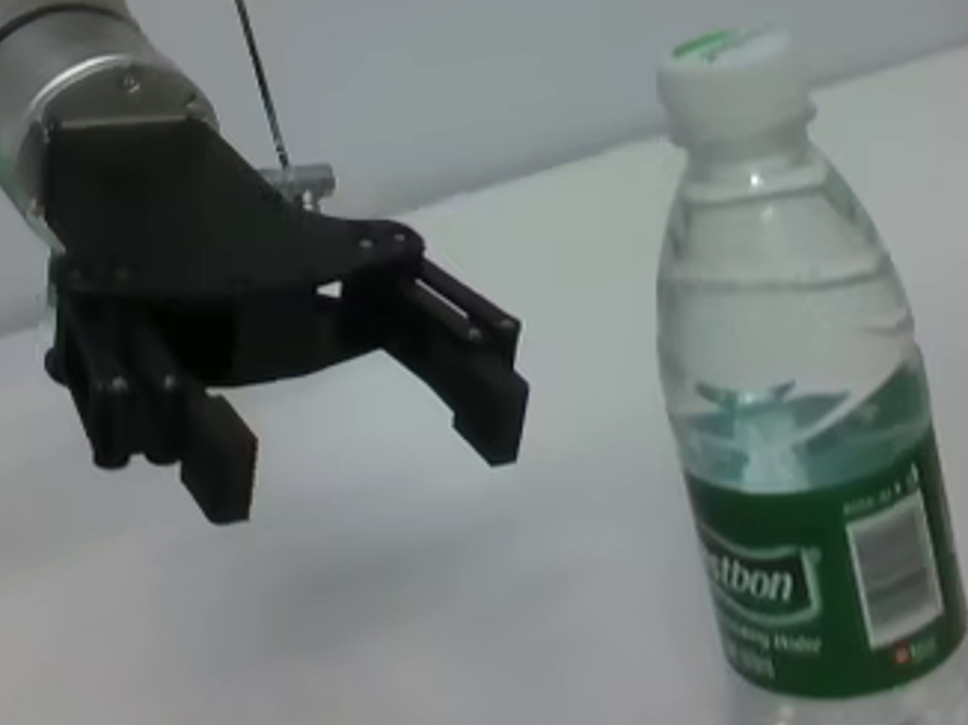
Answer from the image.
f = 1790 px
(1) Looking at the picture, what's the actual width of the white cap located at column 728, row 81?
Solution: 1.2 inches.
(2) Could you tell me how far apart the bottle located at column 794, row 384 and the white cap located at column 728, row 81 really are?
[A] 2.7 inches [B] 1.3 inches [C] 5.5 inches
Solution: [A] 2.7 inches
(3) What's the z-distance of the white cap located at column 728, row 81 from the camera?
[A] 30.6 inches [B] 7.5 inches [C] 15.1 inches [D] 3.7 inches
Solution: [C] 15.1 inches
